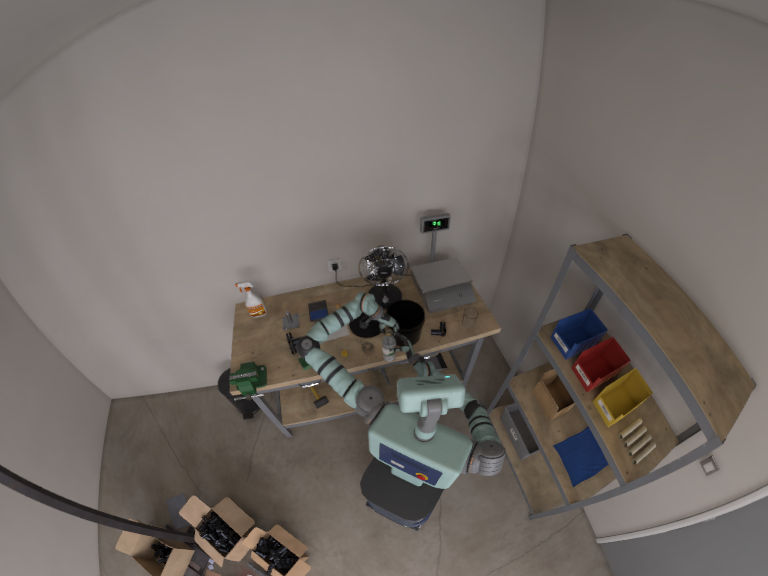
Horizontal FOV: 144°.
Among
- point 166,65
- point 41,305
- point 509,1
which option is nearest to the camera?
point 166,65

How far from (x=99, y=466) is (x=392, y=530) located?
8.758 feet

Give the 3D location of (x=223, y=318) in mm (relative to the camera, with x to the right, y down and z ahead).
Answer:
(-1089, 207, 1877)

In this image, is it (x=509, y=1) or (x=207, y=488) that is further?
(x=207, y=488)

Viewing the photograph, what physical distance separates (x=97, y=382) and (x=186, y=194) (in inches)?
91.63

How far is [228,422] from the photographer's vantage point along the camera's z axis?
2.105 meters

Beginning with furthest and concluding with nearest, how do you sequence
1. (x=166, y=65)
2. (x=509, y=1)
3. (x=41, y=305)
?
(x=41, y=305) > (x=509, y=1) > (x=166, y=65)

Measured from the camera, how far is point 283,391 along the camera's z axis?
207.3cm

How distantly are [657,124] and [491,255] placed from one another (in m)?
1.503

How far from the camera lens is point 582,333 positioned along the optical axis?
1.308 m

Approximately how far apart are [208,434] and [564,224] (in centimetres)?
294.3

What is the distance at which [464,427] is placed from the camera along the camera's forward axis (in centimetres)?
207.2

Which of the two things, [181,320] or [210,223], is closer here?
[210,223]

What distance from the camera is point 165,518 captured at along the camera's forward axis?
1.436 m

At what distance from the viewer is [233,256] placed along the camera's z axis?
159.5 cm

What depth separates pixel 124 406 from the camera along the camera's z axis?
6.858 feet

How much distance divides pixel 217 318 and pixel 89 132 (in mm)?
1427

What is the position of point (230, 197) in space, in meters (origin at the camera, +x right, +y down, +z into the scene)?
(-0.773, -0.455, 1.363)

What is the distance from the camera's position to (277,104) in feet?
3.720

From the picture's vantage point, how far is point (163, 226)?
4.356 feet

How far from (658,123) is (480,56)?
2.947 ft

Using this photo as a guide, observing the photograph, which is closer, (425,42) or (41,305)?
(425,42)

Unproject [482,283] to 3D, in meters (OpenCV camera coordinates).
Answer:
(0.783, -0.036, 2.350)
